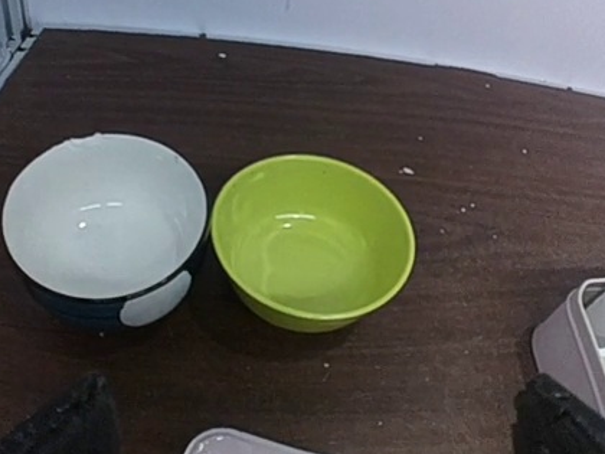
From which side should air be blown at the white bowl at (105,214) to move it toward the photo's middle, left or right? left
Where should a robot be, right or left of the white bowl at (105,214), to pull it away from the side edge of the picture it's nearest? right
